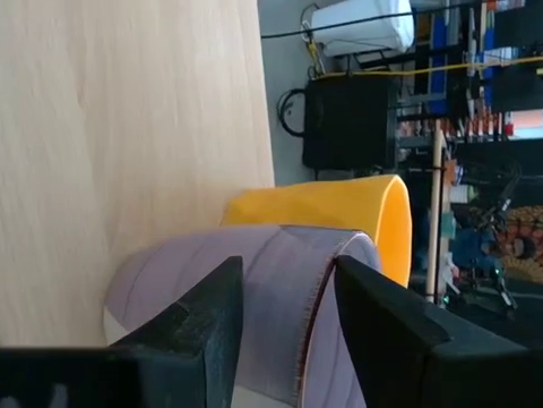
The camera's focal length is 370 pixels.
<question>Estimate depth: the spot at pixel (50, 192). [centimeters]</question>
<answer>13.8</answer>
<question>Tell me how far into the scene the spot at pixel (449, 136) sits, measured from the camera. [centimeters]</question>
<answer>283.6</answer>
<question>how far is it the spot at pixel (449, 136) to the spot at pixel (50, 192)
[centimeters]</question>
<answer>310.2</answer>
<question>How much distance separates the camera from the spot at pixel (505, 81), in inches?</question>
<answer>94.3</answer>
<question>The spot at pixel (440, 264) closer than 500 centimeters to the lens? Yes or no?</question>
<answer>yes</answer>
